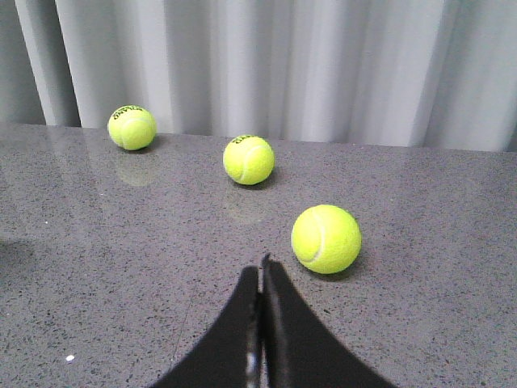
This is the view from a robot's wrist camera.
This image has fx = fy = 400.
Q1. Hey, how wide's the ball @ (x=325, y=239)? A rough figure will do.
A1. 7 cm.

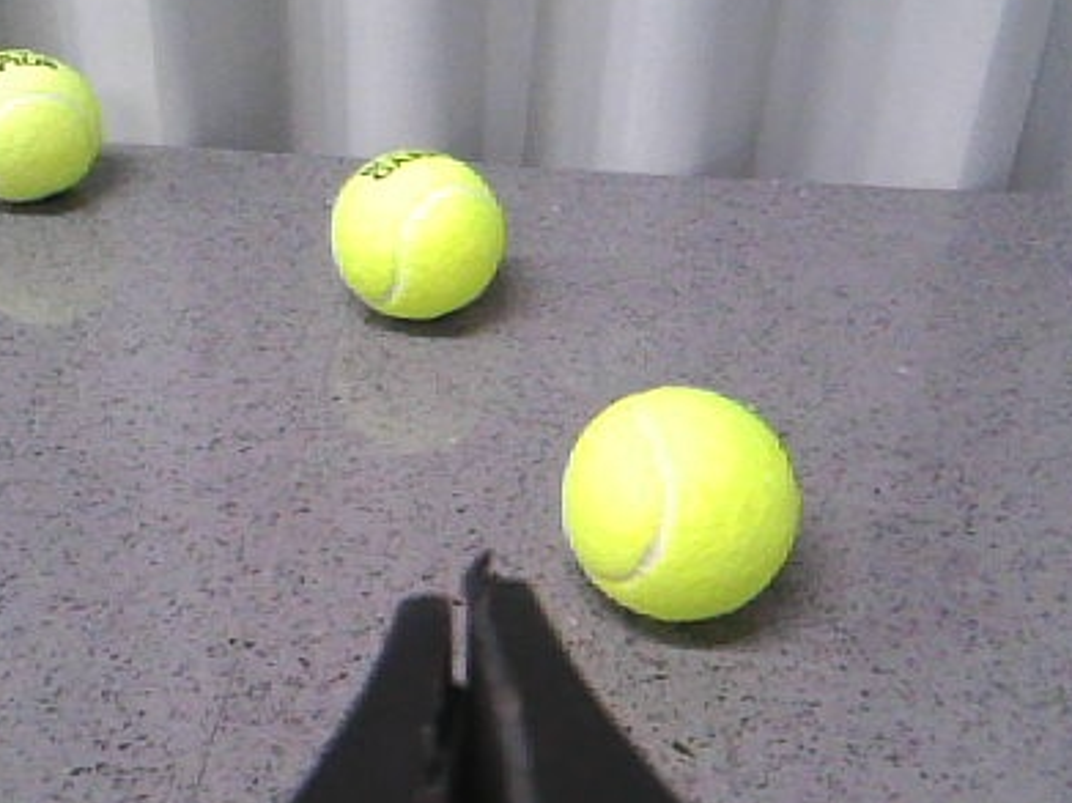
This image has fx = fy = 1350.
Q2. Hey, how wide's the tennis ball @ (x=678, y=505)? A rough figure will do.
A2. 7 cm.

